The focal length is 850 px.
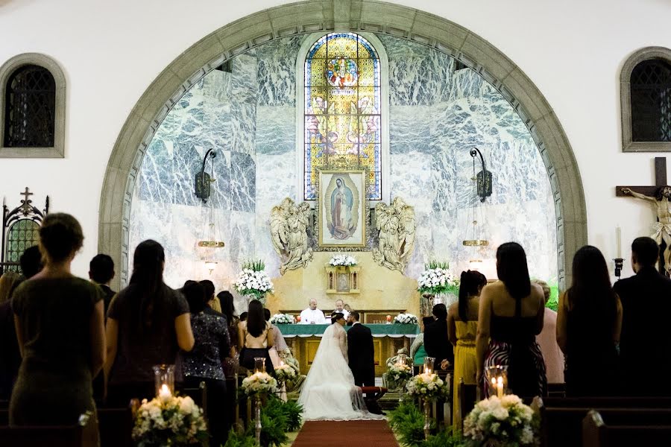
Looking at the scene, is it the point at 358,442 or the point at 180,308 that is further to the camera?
the point at 358,442

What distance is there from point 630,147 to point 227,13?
5.66 meters

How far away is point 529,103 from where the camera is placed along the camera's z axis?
11.4 metres

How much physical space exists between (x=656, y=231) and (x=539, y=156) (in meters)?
6.81

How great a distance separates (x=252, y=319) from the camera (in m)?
9.09

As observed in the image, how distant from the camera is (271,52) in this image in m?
20.7

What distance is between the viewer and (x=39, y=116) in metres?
11.6

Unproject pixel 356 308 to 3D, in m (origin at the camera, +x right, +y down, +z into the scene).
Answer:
(0.47, 1.93, 19.45)

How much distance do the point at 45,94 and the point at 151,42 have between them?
5.35 feet

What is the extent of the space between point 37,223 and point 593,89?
24.9 ft

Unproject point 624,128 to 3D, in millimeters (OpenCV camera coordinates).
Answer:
(3827, -1259, 11273)

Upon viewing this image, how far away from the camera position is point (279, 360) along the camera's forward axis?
1097cm

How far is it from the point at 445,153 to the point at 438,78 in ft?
5.96

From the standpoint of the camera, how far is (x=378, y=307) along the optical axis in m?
19.5

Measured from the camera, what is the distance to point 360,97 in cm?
2130

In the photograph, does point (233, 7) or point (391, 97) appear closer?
point (233, 7)

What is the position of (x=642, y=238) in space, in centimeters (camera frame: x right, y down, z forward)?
(192, 10, 533)

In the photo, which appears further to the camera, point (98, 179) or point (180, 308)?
point (98, 179)

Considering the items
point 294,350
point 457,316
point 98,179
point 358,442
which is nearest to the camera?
point 457,316

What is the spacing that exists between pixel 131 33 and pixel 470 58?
4565 mm

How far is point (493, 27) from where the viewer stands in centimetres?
1146

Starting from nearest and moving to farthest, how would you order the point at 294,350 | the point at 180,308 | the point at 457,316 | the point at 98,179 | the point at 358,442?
the point at 180,308, the point at 457,316, the point at 358,442, the point at 98,179, the point at 294,350

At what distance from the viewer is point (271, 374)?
10000 millimetres
